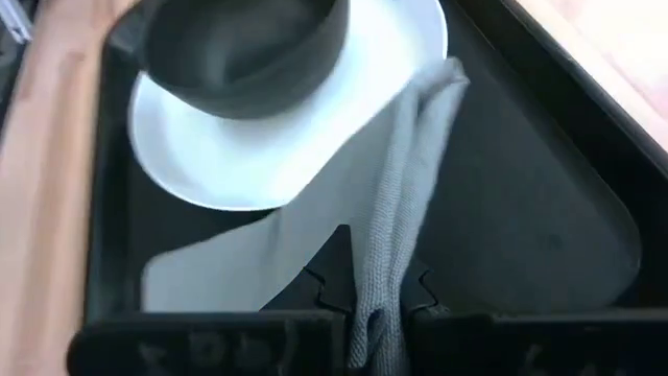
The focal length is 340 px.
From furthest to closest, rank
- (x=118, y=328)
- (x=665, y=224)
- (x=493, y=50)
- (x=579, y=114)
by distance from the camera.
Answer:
(x=493, y=50)
(x=579, y=114)
(x=665, y=224)
(x=118, y=328)

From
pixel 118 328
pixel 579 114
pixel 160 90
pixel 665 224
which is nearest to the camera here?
pixel 118 328

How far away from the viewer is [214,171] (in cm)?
25.6

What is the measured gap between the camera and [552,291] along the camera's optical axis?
0.173 m

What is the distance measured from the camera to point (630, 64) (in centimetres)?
21.8

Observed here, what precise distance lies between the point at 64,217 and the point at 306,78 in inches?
10.09

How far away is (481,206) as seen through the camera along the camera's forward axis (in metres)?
0.202

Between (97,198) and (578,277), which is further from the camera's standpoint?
(97,198)

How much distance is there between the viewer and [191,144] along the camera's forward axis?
0.277 meters

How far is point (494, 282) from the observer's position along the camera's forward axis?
18.2cm

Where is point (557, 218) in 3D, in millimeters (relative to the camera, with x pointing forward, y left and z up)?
(188, -126, -18)

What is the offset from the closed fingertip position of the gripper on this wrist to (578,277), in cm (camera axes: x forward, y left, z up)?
(6.4, -11.6, -2.8)

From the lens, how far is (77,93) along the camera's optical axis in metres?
0.376

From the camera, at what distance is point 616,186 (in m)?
0.185

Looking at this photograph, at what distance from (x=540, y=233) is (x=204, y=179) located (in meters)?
0.223

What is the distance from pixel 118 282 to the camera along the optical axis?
0.246 m

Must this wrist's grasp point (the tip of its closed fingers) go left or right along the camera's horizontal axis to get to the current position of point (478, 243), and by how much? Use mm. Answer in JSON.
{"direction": "right", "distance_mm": 73}

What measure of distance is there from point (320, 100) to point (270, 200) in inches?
3.49

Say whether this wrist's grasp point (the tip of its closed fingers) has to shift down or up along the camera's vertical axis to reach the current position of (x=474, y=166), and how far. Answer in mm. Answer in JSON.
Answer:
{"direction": "up", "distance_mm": 31}

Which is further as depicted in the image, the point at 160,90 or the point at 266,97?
the point at 160,90

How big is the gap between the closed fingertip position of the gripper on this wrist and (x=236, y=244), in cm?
13.3

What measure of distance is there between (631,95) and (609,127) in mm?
47

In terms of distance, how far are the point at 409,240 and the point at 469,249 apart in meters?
0.125

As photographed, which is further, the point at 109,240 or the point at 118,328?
the point at 109,240

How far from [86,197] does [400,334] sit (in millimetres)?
332

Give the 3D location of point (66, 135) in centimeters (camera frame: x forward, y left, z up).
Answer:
(34.9, 27.6, 5.4)

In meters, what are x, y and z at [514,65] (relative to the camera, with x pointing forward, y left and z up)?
(0.235, -0.127, 0.085)
